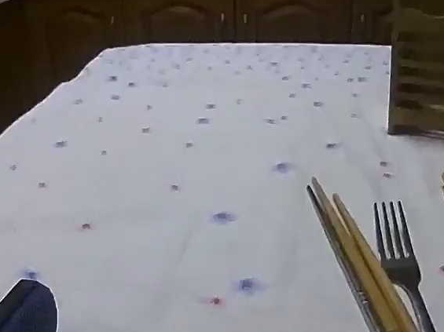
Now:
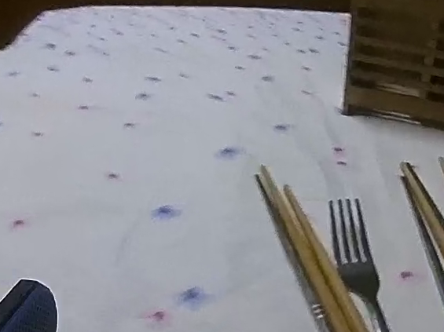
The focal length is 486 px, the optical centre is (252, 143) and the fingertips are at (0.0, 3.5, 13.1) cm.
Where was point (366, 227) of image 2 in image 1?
[408, 227]
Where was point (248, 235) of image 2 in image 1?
[299, 234]
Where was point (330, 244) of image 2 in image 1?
[375, 242]
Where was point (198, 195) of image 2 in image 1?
[253, 202]
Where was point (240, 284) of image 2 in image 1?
[291, 275]
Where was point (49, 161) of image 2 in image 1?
[113, 175]
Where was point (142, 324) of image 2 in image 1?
[200, 309]
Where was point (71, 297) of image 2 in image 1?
[131, 288]
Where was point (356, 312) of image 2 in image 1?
[398, 299]
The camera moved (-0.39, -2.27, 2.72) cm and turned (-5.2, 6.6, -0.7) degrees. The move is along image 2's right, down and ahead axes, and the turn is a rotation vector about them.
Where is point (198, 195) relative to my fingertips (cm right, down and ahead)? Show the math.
In image 1: (253, 202)
Lens distortion: small
Corrected for the turn = (253, 202) rotated by (5.2, -6.6, 0.7) degrees = (196, 157)
Parallax in y = 157 − 195 = -38 px
Pixels from centre = 157 − 143 = 14 px
Depth = (focal length × move down − pixels from centre × move ahead) / parallax = (486 × (-2.27) − 14 × 2.72) / (-38) = (-1103.22 − 38.08) / (-38) = -1141.3 / (-38) = 30.0 cm
Right of the camera = (x − centre x) × depth / focal length = (198 − 252) × 30.0 / 486 = -3.3 cm
Down from the camera = (y − centre y) × depth / focal length = (195 − 143) × 30.0 / 486 = 3.2 cm
Offset = (right, down, depth) − fingertips = (-3.3, 3.2, 30.0) − (0.0, 3.5, 13.1) = (-3.3, -0.3, 16.9) cm
Between the fingers? no
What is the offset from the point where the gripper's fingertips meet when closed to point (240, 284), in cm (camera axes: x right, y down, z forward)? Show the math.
In image 1: (291, 275)
Lens distortion: small
Corrected for the turn = (291, 275) rotated by (5.2, -6.6, 0.7) degrees = (233, 228)
Parallax in y = 228 − 284 = -56 px
Pixels from centre = 228 − 143 = 85 px
Depth = (focal length × move down − pixels from centre × move ahead) / parallax = (486 × (-2.27) − 85 × 2.72) / (-56) = (-1103.22 − 231.2) / (-56) = -1334.42 / (-56) = 23.8 cm
Right of the camera ≈ -0.6 cm
Down from the camera ≈ 7.1 cm
Offset = (right, down, depth) − fingertips = (-0.6, 7.1, 23.8) − (0.0, 3.5, 13.1) = (-0.6, 3.6, 10.7) cm
Between the fingers? no
